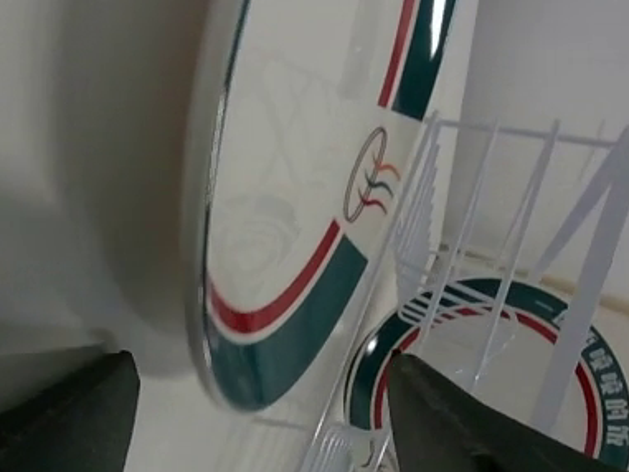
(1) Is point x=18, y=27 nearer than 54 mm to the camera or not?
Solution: no
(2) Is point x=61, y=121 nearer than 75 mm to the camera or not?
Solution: no
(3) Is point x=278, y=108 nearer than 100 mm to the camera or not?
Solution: no
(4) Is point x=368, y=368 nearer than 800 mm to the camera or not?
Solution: yes
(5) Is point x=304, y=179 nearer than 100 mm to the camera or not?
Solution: no
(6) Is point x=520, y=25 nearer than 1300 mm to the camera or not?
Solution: yes
